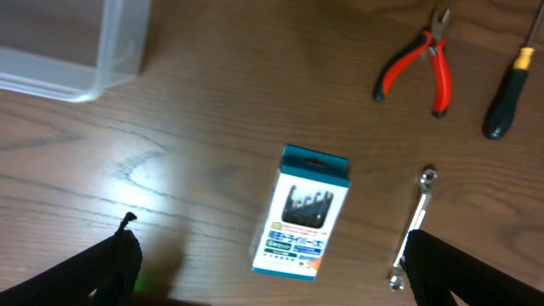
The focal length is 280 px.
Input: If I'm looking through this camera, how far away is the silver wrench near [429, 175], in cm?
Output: 32.2
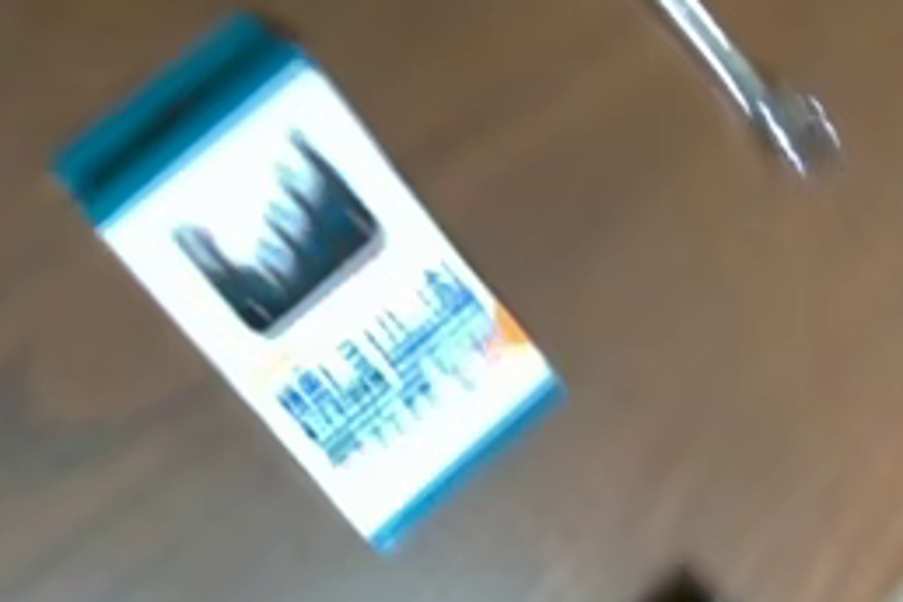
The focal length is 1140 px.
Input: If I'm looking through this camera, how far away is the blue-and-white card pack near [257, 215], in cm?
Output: 32.2
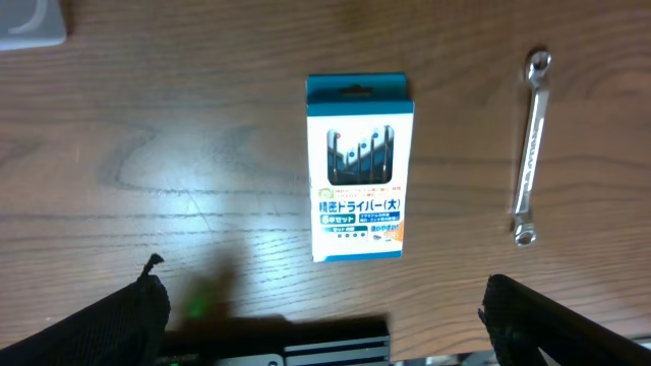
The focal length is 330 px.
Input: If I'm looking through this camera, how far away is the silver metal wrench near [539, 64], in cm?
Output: 24.7
